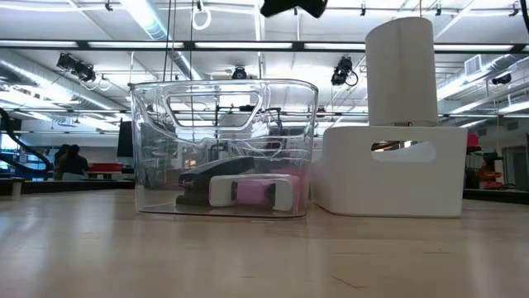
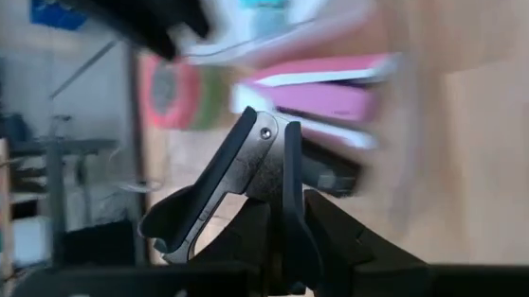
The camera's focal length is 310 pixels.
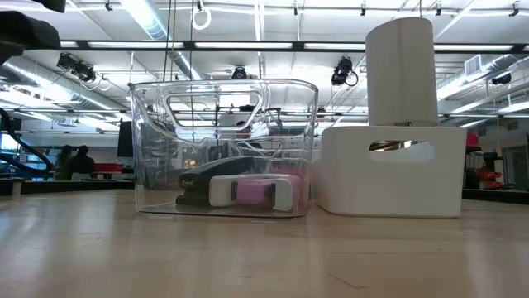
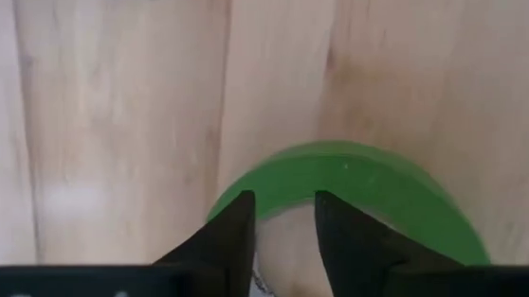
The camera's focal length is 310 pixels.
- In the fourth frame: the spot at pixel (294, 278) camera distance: 157 millimetres
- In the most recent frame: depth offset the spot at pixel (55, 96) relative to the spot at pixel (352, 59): 47 millimetres
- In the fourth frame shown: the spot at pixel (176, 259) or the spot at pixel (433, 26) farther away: the spot at pixel (433, 26)
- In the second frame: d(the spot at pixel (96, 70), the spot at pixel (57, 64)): 1153 millimetres
